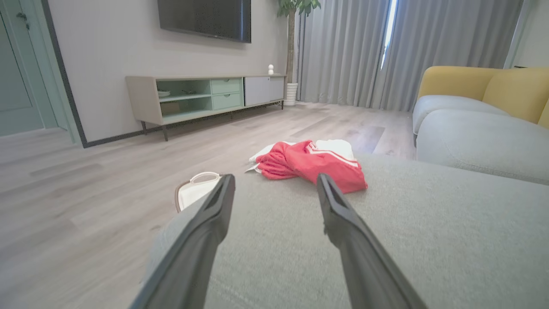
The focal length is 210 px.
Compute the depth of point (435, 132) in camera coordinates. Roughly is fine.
96cm
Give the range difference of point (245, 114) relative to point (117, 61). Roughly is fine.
117cm
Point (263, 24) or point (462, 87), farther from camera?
point (263, 24)
